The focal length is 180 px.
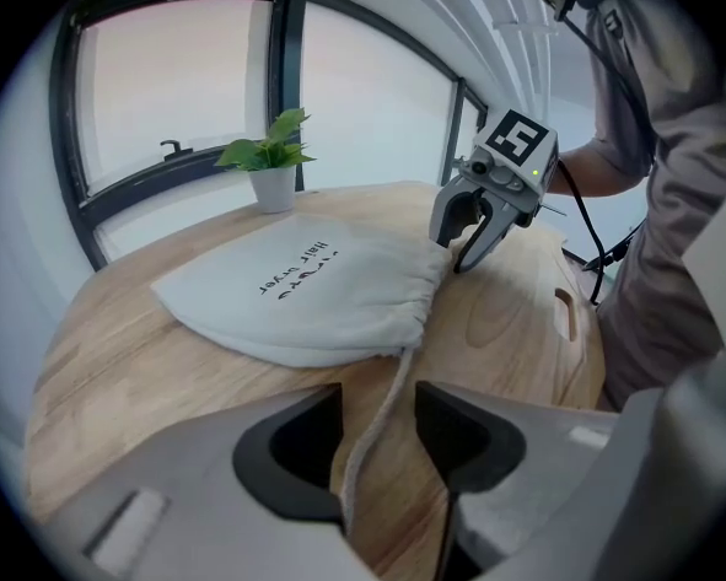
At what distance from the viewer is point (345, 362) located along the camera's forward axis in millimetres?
126

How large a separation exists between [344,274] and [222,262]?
0.557 ft

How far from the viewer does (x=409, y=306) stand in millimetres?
160

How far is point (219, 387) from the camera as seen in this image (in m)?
0.103

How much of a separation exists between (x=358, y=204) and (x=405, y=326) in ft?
1.312

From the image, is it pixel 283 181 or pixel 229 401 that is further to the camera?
pixel 283 181

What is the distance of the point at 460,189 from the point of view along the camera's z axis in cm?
20.2

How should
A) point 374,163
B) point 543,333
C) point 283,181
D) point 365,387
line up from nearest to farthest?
point 365,387
point 543,333
point 283,181
point 374,163

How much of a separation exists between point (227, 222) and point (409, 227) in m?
0.391

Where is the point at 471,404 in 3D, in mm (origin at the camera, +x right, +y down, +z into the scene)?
(43, 46, 60)

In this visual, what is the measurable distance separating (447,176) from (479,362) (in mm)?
2124

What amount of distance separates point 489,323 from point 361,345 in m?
0.128

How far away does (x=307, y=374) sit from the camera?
4.68 inches

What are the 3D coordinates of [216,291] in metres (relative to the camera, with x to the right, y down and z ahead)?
(-0.157, 0.001, 0.173)

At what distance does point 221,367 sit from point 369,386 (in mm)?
110

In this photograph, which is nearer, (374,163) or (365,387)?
(365,387)

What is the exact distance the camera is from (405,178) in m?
1.322

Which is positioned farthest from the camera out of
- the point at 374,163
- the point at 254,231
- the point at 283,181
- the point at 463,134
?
the point at 463,134

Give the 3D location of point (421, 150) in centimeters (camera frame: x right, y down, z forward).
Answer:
(47.0, -115.6, 127.7)

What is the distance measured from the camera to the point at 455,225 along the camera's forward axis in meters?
0.235

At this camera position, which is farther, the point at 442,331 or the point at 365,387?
the point at 442,331

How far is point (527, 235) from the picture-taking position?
1.250 ft

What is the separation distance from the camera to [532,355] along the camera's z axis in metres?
0.127
